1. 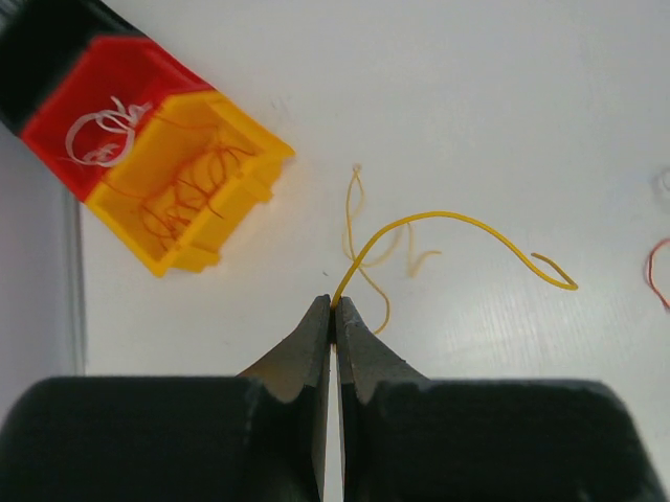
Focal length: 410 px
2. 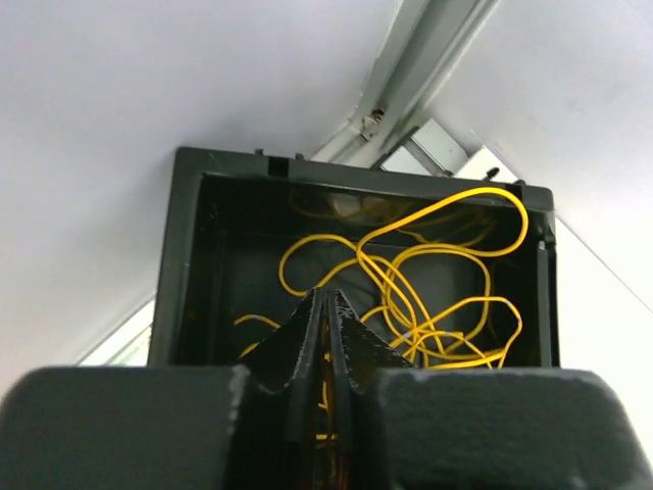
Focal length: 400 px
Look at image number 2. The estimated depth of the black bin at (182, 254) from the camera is 0.128 m.
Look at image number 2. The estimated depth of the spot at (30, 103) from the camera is 0.080 m.
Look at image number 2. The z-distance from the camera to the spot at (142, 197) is 0.139 m.
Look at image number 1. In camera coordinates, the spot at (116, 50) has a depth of 0.446 m.
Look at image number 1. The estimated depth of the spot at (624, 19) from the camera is 0.400 m.
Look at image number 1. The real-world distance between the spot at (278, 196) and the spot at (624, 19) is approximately 0.388 m.
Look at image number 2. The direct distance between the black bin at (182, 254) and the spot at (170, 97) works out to 0.047 m.
